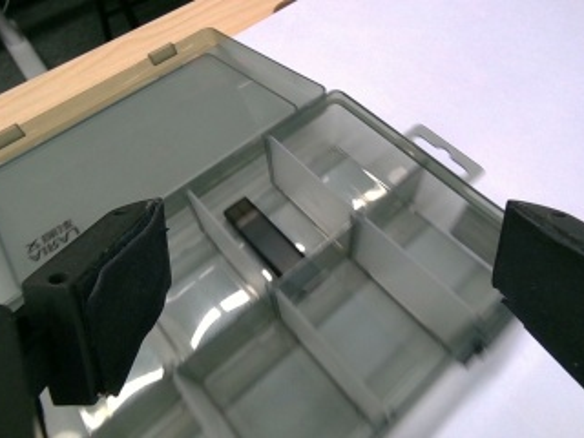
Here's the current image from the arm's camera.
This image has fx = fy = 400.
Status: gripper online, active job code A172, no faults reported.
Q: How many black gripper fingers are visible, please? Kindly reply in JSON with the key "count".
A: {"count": 2}
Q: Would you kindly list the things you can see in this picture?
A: I can see an open, see-through compartment box with a small dark stick-like item inside, a white surface, a wooden edge and two black gripper fingers.
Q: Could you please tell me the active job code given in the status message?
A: The active job code is A172.
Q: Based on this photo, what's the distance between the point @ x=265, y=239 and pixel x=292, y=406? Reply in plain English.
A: Best guess: 0.079 meters.
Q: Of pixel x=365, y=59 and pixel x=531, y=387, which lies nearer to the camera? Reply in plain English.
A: Pixel x=531, y=387.
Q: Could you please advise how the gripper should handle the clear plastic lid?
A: Gently, without forcing the hinge.
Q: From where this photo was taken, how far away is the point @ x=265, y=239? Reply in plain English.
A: Estimated at 0.203 meters.
